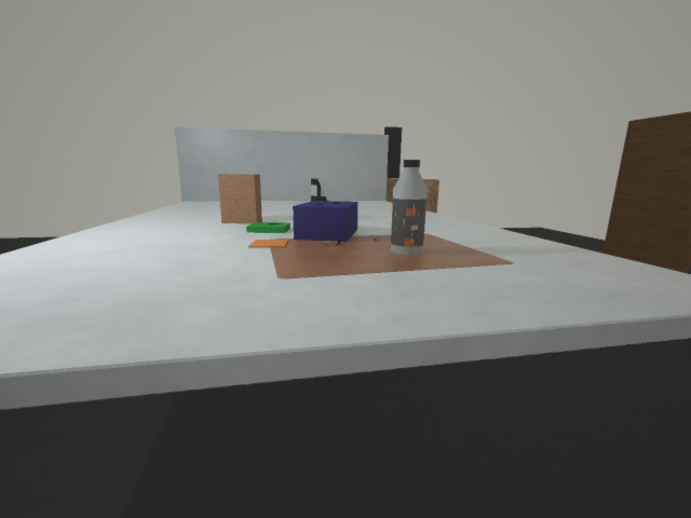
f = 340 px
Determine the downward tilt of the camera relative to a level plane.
about 14°

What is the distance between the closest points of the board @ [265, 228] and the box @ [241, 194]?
about 0.072 metres

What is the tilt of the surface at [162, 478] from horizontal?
about 0°

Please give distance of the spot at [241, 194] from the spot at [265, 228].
about 0.197 metres

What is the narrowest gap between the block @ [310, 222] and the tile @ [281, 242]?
about 0.019 metres

